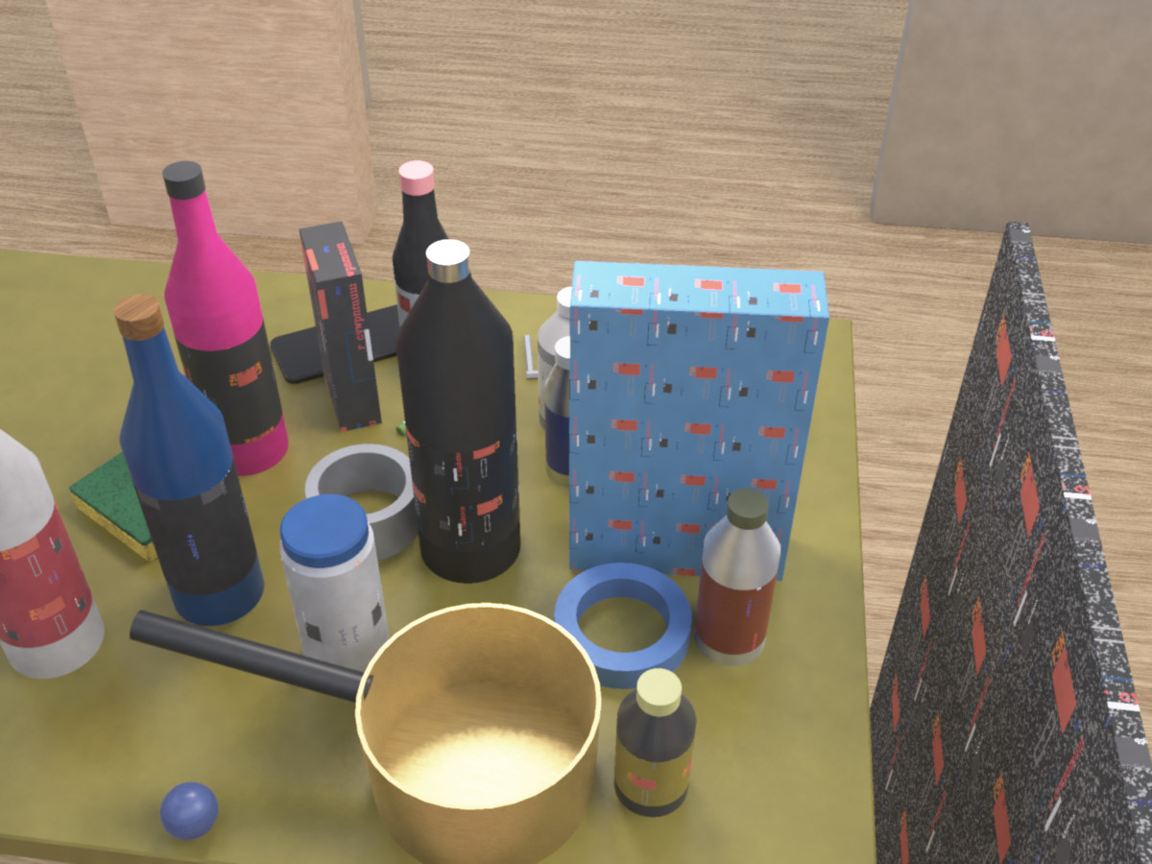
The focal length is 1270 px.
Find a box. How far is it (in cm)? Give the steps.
Position in the image: (685, 404)
Edge pixels: (569, 416), (809, 426)
Size in pixels = √((809 - 569)² + (426 - 416)²) = 240 px
Real size ≈ 18.2 cm
Distance from the camera = focal length × real size / size in pixels = 1270 × 18.2 / 240 = 96.3 cm
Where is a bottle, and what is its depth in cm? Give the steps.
Position in the image: (185, 477)
Edge pixels: (131, 475), (228, 443)
Size in pixels = √((228 - 131)² + (475 - 443)²) = 102 px
Real size ≈ 7.3 cm
Distance from the camera = focal length × real size / size in pixels = 1270 × 7.3 / 102 = 90.9 cm
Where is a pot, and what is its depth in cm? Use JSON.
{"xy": [451, 725], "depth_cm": 97.3}
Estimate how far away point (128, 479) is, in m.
1.132
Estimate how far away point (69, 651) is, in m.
0.999
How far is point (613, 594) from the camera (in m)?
1.068
